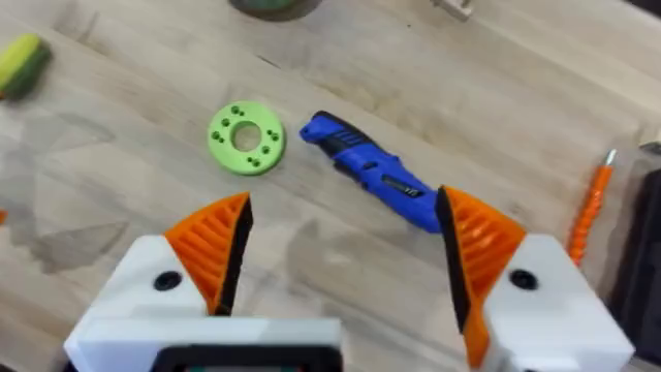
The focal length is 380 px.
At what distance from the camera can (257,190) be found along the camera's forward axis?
458 mm

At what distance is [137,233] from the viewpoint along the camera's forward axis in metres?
0.44

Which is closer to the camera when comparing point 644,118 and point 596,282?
point 596,282

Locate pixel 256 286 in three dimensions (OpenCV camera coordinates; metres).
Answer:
(-0.092, 0.125, 0.443)

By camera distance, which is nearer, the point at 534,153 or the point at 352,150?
the point at 352,150

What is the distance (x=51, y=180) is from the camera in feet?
1.46

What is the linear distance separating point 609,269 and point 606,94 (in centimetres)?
23.0

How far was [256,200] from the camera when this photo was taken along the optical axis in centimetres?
45.6

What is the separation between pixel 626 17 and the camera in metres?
0.53

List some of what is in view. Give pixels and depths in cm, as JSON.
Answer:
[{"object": "vegetable", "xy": [21, 62], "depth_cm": 43.2}]

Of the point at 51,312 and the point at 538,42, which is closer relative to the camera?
the point at 51,312

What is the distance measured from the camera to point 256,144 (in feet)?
1.52

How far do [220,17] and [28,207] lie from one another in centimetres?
32.3

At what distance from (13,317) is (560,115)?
704 millimetres

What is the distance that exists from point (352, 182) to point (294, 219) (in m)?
0.08

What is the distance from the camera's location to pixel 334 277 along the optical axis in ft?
1.48

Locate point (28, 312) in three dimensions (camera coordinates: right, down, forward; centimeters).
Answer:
(-34.6, 14.9, 42.5)

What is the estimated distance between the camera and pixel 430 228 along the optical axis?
1.409 ft
